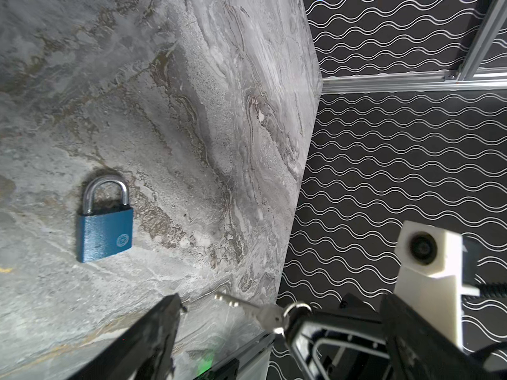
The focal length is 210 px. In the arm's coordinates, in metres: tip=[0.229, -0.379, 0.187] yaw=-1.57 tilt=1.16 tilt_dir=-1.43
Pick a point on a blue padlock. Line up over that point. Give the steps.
Blue padlock: at (105, 226)
Where the gripper would land: (65, 218)
Offset right in the picture ≈ 0.017 m
Offset up in the picture ≈ -0.012 m
Picture right, in the arm's axes = (cos(yaw), sin(yaw)) = (cos(-1.57), sin(-1.57)) = (0.001, -1.000)
Picture up, in the arm's axes = (-sin(yaw), cos(yaw)) = (1.000, 0.001)
Move = offset right × picture right + offset up × picture up = 0.017 × (0.001, -1.000) + (-0.012) × (1.000, 0.001) = (-0.012, -0.017) m
Goal = tip + move = (0.229, -0.379) + (-0.012, -0.017) = (0.217, -0.396) m
Length of the move = √((-0.012)² + (-0.017)²) = 0.021 m
Lined up already (within 0.02 m)? 0.021 ≥ 0.02, so no
